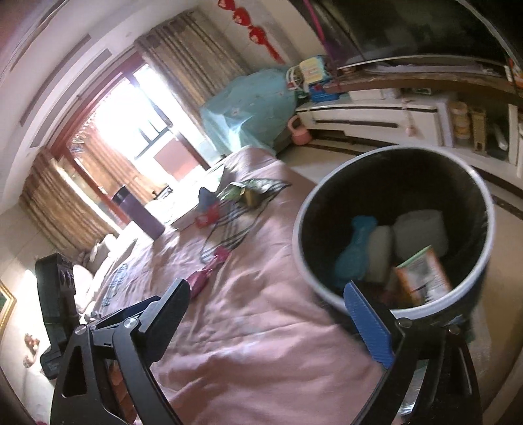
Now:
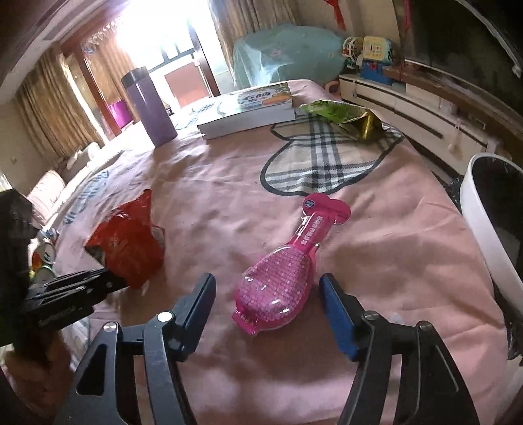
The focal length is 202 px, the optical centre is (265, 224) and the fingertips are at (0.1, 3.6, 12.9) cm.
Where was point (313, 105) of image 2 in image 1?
[227, 189]
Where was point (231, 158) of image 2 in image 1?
[189, 244]
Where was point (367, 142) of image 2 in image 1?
[254, 207]
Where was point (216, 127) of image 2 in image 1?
[183, 221]
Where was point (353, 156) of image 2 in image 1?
[244, 224]
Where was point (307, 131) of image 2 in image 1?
[227, 211]
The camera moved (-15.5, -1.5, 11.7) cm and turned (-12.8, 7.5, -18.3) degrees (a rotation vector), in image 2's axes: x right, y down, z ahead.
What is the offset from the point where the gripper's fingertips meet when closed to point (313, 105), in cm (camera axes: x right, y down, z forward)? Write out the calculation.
Match in image 1: (227, 189)
Lens distortion: too large to triangulate
Depth ≈ 23.5 cm
Right of the camera ≈ 6.6 cm
Down from the camera ≈ -16.2 cm
From the fingertips = (right, down, depth) − fingertips = (6.6, -16.2, 23.5) − (0.1, 3.6, 12.9) = (6.5, -19.8, 10.6) cm
If I closed now, would that point be between the fingertips? no
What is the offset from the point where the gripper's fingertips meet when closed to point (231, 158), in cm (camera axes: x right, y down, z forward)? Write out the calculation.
Match in image 1: (189, 244)
Lens distortion: too large to triangulate
Depth ≈ 24.7 cm
Right of the camera ≈ -4.3 cm
Down from the camera ≈ -8.6 cm
From the fingertips = (right, down, depth) − fingertips = (-4.3, -8.6, 24.7) − (0.1, 3.6, 12.9) = (-4.4, -12.2, 11.8) cm
If I closed now, would that point be between the fingertips? no
